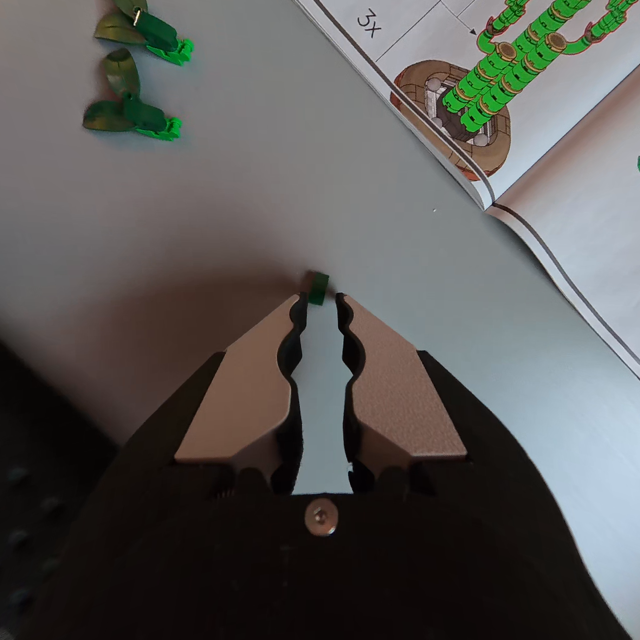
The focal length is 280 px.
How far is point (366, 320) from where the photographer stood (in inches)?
4.38

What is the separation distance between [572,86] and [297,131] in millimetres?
145

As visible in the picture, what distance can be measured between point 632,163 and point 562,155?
3.6 centimetres

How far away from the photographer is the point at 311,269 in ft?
0.52

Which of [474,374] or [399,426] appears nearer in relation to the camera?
[399,426]

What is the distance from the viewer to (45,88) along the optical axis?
15.5cm

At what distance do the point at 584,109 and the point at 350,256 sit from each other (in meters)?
0.15

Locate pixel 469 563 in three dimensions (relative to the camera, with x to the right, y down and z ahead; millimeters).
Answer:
(24, 38, 44)

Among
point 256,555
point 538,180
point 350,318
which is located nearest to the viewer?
point 256,555

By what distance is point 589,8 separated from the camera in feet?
0.46

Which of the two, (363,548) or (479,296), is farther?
(479,296)

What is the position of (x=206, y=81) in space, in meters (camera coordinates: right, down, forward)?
(-0.060, -0.128, 0.153)

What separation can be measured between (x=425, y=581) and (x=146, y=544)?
0.04 metres

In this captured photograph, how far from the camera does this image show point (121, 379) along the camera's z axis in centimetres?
16.1

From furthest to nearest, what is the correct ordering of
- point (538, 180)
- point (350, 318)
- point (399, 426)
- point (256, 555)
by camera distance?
point (538, 180) → point (350, 318) → point (399, 426) → point (256, 555)

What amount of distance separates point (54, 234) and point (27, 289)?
0.111 ft

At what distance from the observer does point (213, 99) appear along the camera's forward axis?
15.4 centimetres

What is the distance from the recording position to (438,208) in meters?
0.15

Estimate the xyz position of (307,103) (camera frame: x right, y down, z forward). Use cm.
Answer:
(-0.6, -11.7, 15.3)

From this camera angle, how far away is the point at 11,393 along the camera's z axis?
147mm

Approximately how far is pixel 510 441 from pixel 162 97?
21.5 cm

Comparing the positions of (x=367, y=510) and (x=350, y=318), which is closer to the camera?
(x=367, y=510)

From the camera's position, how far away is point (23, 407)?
0.15 meters
